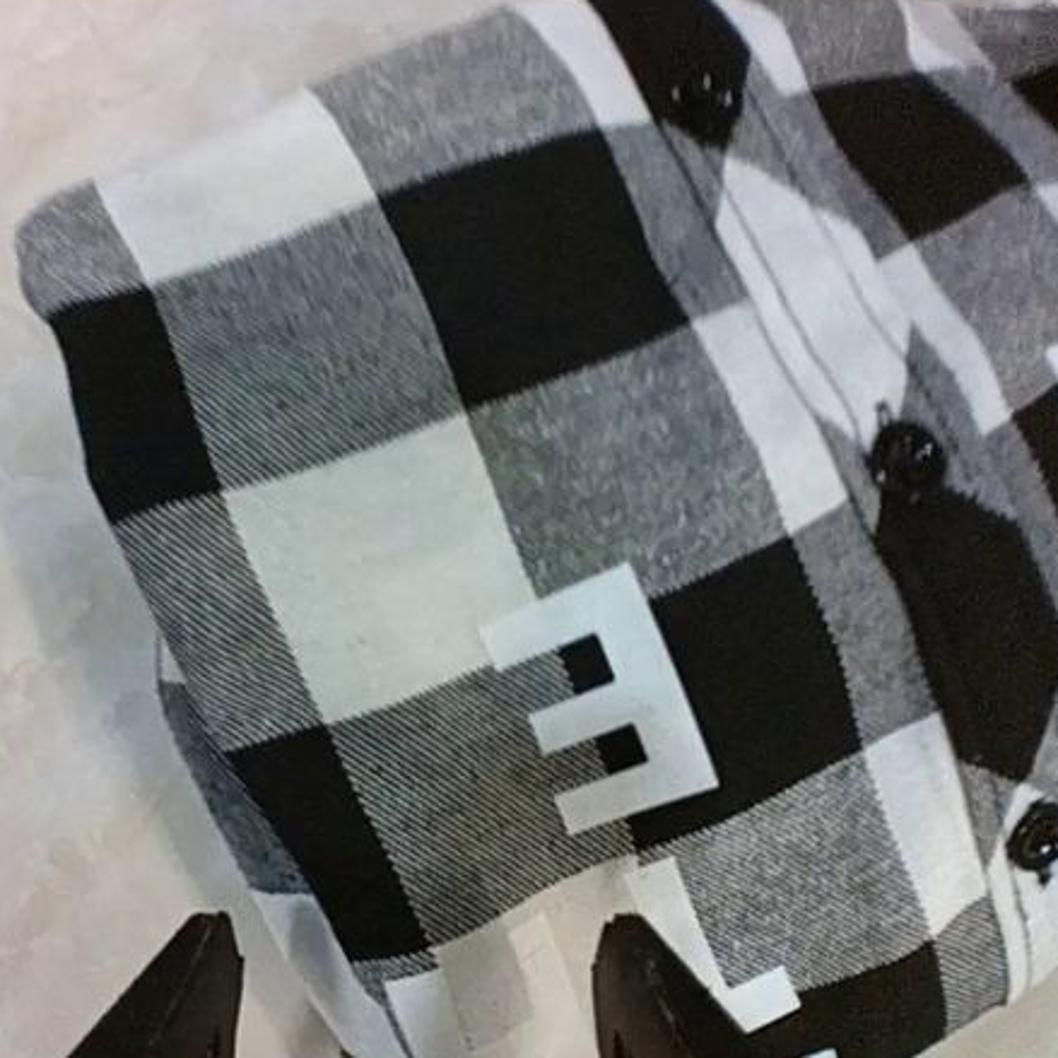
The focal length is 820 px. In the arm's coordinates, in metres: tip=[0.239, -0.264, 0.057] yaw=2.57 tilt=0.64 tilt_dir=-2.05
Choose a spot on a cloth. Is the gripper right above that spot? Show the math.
Cloth: at (637, 415)
Going straight down, the gripper lands at: (424, 926)
Offset right in the picture ≈ 0.033 m
Offset up in the picture ≈ 0.075 m
Picture right, in the arm's axes = (cos(yaw), sin(yaw)) = (cos(2.57), sin(2.57)) = (-0.841, 0.541)
Picture up, in the arm's axes = (-sin(yaw), cos(yaw)) = (-0.541, -0.841)
Move = offset right * picture right + offset up * picture up = 0.033 * (-0.841, 0.541) + 0.075 * (-0.541, -0.841) = (-0.068, -0.045) m
Goal = tip + move = (0.239, -0.264) + (-0.068, -0.045) = (0.171, -0.309) m
Distance to move = sqrt((-0.068)^2 + (-0.045)^2) = 0.082 m
Lined up (within 0.02 m)? 0.082 >= 0.02, so no
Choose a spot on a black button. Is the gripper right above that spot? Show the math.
Black button: at (909, 461)
Going straight down, the gripper lands at: (424, 926)
Offset right in the picture ≈ 0.076 m
Offset up in the picture ≈ 0.065 m
Picture right, in the arm's axes = (cos(yaw), sin(yaw)) = (cos(2.57), sin(2.57)) = (-0.841, 0.541)
Picture up, in the arm's axes = (-sin(yaw), cos(yaw)) = (-0.541, -0.841)
Move = offset right * picture right + offset up * picture up = 0.076 * (-0.841, 0.541) + 0.065 * (-0.541, -0.841) = (-0.099, -0.014) m
Goal = tip + move = (0.239, -0.264) + (-0.099, -0.014) = (0.140, -0.278) m
Distance to move = sqrt((-0.099)^2 + (-0.014)^2) = 0.100 m
Lined up (within 0.02 m)? 0.100 >= 0.02, so no
